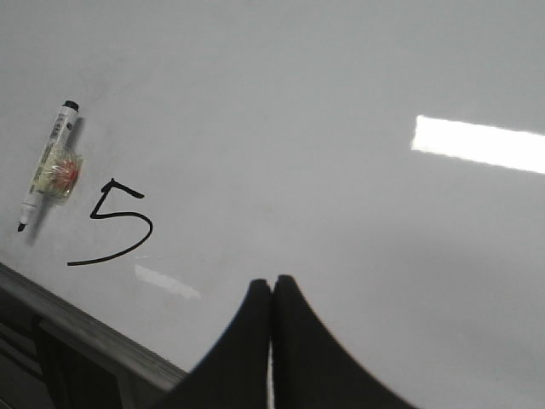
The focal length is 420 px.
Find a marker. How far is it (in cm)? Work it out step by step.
Position in the image: (66, 117)
Edges: (19, 231), (72, 102)
Apparent size = √((72 − 19)² + (231 − 102)²) = 139 px
Actual size ≈ 13.2 cm
Depth = focal length × actual size ÷ apparent size = 420 × 13.2 ÷ 139 = 39.9 cm
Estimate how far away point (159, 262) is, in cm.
34.7
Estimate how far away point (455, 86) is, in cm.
29.7
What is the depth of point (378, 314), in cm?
27.6
